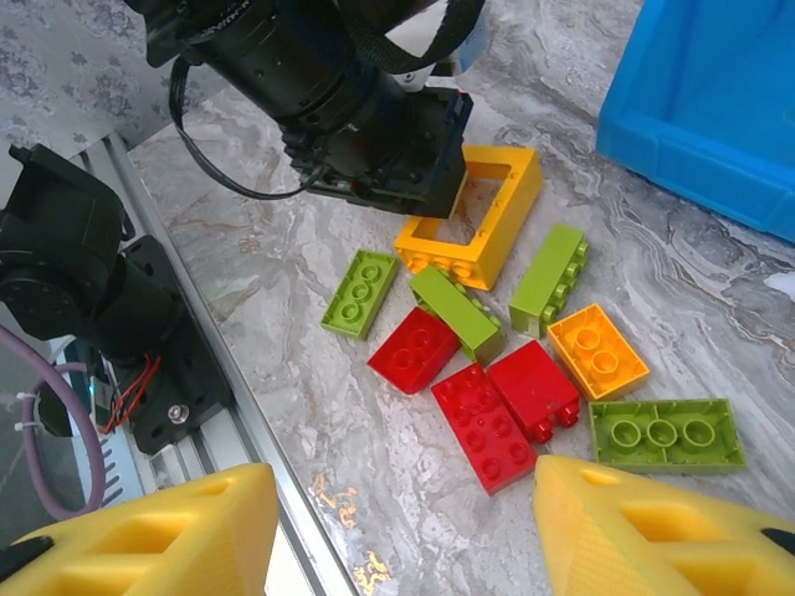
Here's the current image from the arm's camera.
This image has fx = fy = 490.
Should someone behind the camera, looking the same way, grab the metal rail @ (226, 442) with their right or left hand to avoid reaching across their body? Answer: left
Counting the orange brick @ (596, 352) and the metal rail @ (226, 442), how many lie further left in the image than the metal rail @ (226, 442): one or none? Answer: none
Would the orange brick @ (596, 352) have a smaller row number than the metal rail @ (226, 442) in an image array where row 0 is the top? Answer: yes
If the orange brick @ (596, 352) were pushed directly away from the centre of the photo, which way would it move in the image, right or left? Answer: right
